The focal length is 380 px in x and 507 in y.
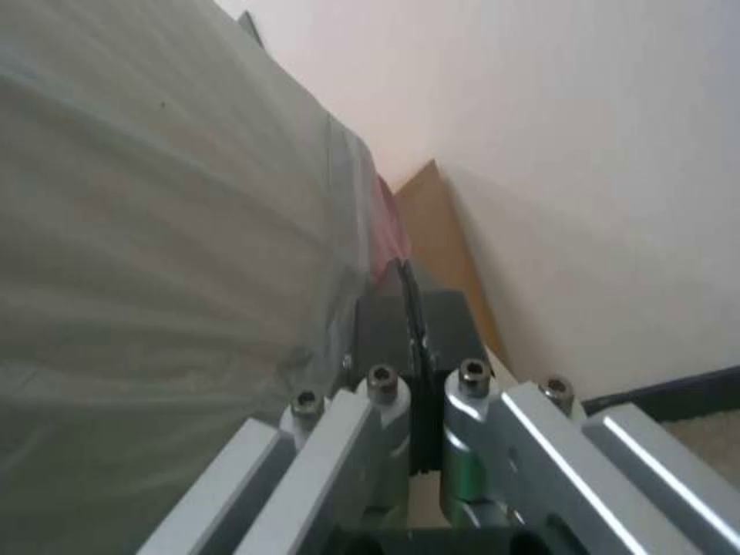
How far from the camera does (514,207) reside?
0.571 m

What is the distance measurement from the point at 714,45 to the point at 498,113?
24.2 cm

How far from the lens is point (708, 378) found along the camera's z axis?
53.8cm

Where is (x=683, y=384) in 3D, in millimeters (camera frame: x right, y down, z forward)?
(466, 119, 552)

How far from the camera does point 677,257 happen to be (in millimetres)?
510

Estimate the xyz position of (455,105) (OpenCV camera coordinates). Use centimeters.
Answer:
(12.6, -19.4, 56.0)

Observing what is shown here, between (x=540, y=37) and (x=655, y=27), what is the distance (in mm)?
127

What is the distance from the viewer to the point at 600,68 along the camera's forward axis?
0.479 meters

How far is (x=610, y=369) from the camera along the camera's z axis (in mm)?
590

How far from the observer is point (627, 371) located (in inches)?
22.91

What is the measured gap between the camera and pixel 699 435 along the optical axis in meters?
0.521

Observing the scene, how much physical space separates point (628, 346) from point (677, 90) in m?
0.277

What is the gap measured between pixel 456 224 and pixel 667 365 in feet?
1.157

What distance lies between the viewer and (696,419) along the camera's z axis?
0.552 metres

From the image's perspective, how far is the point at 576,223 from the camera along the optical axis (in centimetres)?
54.4

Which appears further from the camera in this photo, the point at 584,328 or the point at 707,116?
the point at 584,328

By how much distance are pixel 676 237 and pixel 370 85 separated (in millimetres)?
470

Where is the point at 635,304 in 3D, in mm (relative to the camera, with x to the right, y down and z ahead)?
(392, 30, 549)

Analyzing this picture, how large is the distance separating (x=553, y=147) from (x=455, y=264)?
184mm

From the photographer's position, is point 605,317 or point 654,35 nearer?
point 654,35
